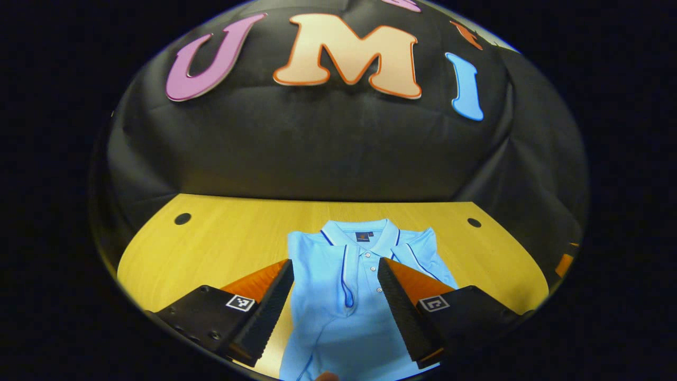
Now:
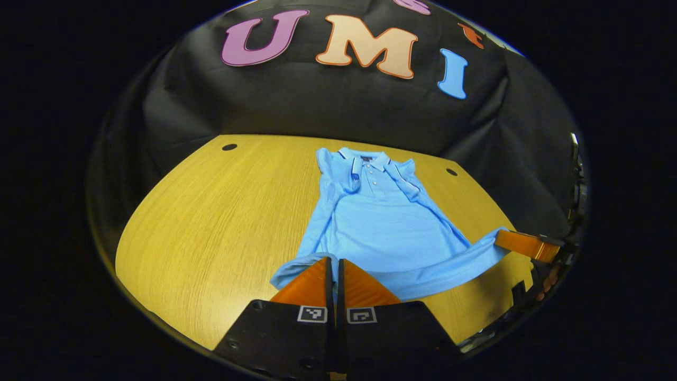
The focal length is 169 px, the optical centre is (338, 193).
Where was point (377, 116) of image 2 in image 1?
[376, 160]
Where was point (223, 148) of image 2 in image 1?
[176, 220]
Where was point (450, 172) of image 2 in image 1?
[472, 224]
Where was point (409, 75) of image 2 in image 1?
[416, 93]
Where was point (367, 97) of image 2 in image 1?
[358, 133]
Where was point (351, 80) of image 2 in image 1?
[332, 107]
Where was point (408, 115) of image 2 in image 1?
[417, 153]
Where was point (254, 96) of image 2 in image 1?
[202, 144]
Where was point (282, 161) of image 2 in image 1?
[237, 252]
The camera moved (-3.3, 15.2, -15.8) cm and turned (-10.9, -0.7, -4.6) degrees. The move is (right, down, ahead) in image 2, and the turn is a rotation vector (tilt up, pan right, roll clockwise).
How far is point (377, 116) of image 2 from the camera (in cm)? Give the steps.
Match in image 1: (376, 160)
Lens distortion: too large to triangulate
Depth by eye ≈ 53.2 cm
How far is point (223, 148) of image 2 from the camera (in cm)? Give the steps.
Match in image 1: (176, 220)
Lens distortion: too large to triangulate
Depth by eye ≈ 44.0 cm
